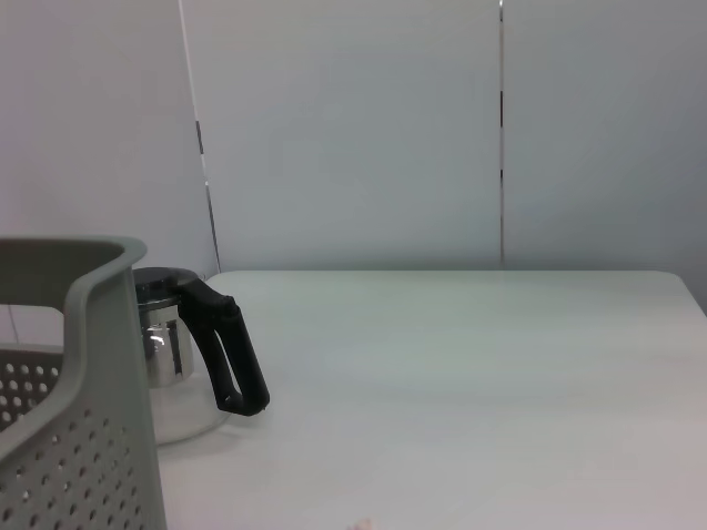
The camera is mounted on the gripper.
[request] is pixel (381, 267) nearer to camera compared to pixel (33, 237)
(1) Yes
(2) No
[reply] (2)
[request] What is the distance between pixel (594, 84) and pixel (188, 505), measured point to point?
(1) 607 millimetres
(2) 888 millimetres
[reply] (1)
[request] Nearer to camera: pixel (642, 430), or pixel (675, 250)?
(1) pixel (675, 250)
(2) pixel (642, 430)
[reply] (2)
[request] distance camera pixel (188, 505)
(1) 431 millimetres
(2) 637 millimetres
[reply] (1)
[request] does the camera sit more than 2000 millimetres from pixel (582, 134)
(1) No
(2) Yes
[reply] (1)
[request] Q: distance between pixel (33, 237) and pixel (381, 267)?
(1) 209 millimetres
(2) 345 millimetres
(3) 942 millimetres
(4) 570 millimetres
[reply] (4)
